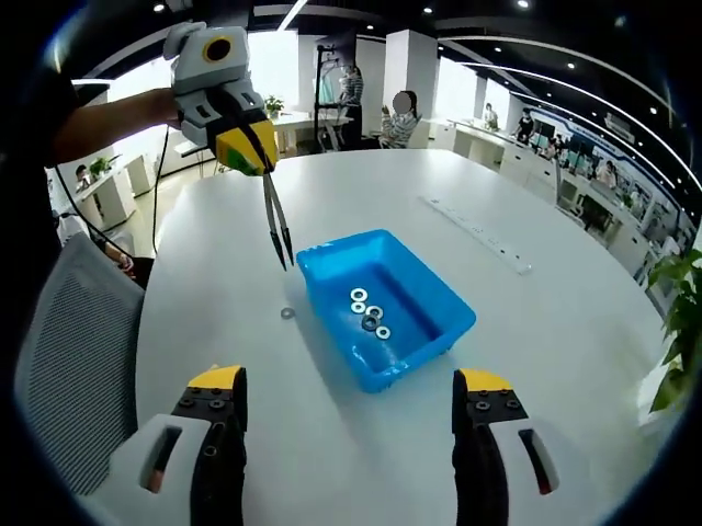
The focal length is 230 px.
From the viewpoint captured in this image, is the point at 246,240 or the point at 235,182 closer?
the point at 246,240

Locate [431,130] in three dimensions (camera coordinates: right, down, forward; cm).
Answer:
(147.2, -254.8, 357.9)

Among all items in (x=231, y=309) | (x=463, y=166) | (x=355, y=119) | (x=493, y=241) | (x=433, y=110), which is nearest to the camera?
(x=231, y=309)

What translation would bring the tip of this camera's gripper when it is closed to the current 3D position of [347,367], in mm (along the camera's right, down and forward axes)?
(-9, 34, 84)

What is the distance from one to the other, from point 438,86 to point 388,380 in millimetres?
5040

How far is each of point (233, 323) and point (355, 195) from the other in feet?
1.225

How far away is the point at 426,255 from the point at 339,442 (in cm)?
28.0

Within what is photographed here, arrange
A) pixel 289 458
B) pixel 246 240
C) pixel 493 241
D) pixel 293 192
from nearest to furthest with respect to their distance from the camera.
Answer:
pixel 289 458 < pixel 246 240 < pixel 493 241 < pixel 293 192

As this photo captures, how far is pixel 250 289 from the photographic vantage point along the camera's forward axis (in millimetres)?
278

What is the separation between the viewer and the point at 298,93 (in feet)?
9.802

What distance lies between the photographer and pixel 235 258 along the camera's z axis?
1.064 ft

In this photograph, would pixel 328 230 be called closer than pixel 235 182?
Yes

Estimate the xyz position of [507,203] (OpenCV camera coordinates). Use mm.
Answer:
(456, -191, 553)

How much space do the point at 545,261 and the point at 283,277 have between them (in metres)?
0.491

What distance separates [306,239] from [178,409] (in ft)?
1.017

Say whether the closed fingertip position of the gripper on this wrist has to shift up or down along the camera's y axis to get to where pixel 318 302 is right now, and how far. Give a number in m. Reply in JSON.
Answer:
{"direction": "up", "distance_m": 0.026}

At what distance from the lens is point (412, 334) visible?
0.236 m

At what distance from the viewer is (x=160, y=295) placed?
0.837 ft

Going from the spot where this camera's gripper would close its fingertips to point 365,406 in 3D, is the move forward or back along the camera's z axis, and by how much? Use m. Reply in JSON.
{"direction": "forward", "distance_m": 0.054}

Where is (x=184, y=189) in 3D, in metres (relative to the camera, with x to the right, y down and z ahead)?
(-0.537, -0.254, 0.570)

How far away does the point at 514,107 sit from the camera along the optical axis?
138.33 inches

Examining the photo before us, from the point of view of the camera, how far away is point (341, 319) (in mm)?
250

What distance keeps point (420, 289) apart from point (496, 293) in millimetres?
134

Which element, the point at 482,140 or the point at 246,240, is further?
the point at 482,140

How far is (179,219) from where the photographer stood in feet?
1.373

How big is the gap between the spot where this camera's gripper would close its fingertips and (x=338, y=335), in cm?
7.8

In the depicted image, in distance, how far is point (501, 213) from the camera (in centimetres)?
49.3
